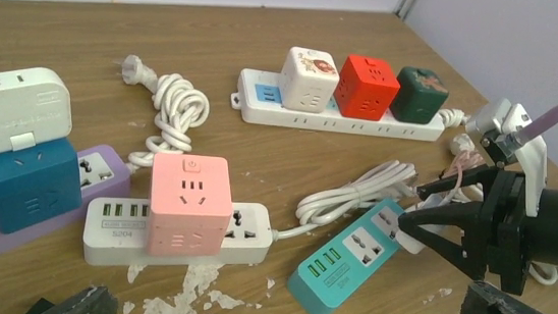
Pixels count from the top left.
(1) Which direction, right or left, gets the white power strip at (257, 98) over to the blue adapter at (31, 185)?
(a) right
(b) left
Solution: b
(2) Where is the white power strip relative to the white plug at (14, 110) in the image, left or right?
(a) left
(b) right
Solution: b
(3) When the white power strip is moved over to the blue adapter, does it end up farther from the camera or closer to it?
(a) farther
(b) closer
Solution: b
